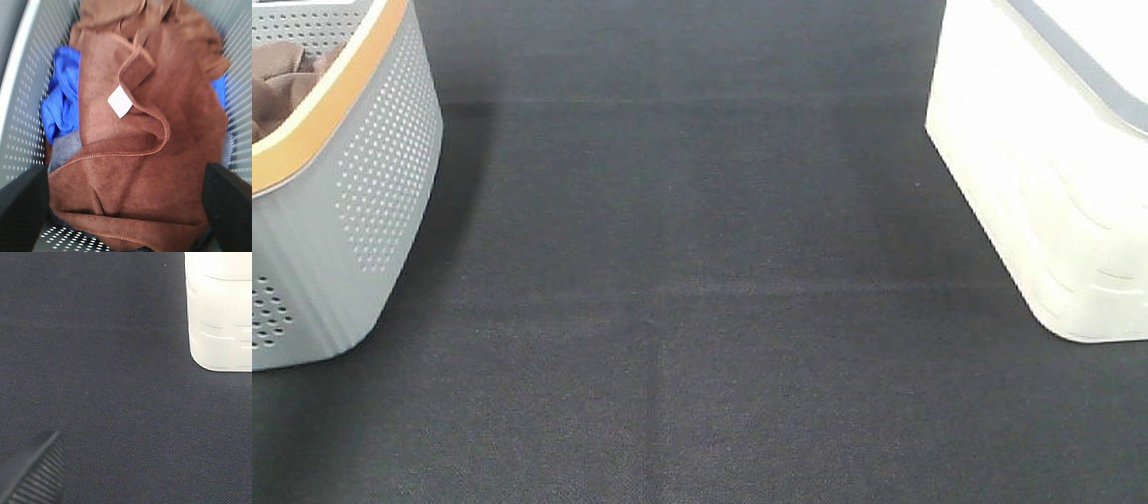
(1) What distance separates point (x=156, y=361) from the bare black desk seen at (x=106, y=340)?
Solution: Around 70 mm
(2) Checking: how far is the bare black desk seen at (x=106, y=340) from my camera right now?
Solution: Around 472 mm
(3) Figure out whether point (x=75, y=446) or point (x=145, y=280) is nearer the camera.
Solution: Point (x=75, y=446)
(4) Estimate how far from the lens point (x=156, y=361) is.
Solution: Around 446 mm
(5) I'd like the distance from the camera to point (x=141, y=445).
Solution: Around 384 mm
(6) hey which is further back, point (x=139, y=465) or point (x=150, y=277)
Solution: Point (x=150, y=277)
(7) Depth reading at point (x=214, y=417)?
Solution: Around 395 mm
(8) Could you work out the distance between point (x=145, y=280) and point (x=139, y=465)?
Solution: Around 276 mm
